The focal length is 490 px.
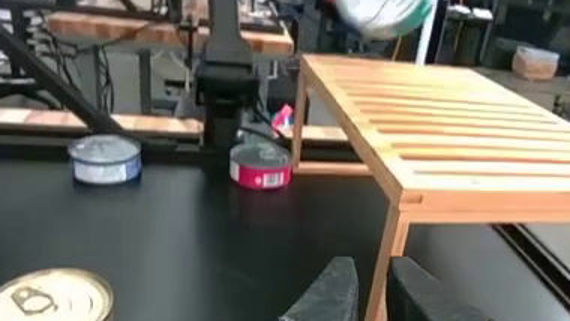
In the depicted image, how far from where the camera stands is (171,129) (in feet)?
2.638

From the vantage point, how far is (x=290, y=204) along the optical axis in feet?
2.056

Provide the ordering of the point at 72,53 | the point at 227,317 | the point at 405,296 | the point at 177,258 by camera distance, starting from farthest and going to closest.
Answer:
the point at 72,53 > the point at 177,258 > the point at 227,317 > the point at 405,296

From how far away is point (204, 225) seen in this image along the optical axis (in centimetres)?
56.1

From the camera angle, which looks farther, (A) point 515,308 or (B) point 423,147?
(A) point 515,308

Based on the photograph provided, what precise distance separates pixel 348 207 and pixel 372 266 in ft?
0.439

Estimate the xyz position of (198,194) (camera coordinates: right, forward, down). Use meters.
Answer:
(-0.108, 0.631, 0.044)

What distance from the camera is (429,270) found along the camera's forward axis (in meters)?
0.514

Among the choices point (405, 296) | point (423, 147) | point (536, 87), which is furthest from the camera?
point (536, 87)

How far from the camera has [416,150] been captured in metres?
0.366

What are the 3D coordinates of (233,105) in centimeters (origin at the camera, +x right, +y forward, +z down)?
(-7.2, 71.4, -7.7)

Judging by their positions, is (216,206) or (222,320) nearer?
(222,320)

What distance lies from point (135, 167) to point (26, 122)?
0.821 ft

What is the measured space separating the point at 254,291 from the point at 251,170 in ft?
0.744

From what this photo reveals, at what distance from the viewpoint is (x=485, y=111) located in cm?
49.1

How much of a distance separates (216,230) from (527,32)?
4.916 meters

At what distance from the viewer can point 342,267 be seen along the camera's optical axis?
0.095 m

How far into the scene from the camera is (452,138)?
400 millimetres

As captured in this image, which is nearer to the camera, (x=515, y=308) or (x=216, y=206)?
(x=515, y=308)

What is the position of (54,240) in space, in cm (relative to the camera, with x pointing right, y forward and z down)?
(-23.0, 50.8, 8.2)

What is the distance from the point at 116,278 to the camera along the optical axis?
1.503 feet

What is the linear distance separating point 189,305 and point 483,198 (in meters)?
0.266

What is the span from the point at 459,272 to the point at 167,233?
0.324 m
